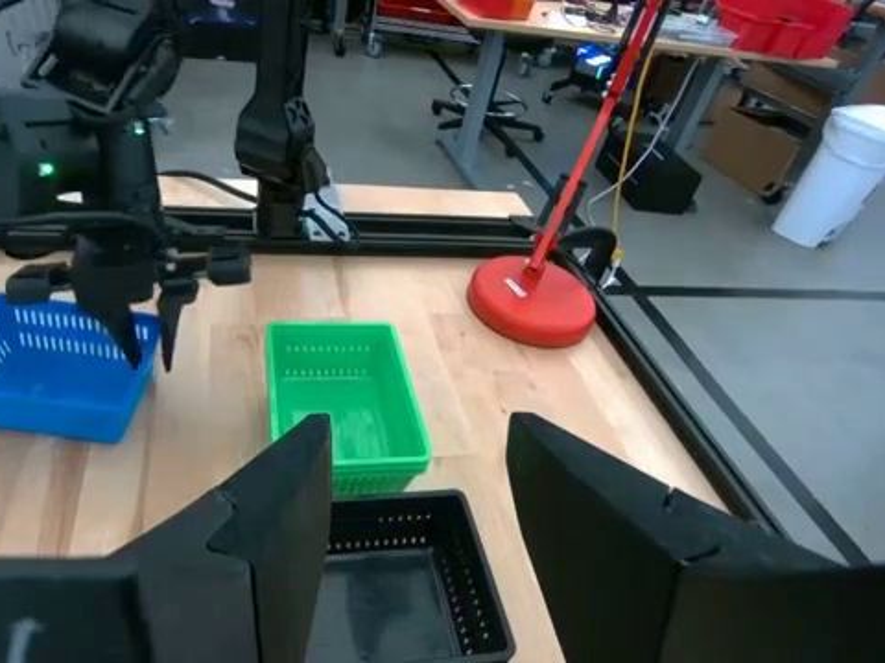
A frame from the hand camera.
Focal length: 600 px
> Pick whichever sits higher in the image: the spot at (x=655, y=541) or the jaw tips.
the jaw tips
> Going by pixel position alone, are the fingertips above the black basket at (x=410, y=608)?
yes
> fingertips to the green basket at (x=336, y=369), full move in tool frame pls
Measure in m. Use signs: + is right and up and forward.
-0.035, -0.163, 0.396
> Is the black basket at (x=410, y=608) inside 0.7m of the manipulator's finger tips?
yes
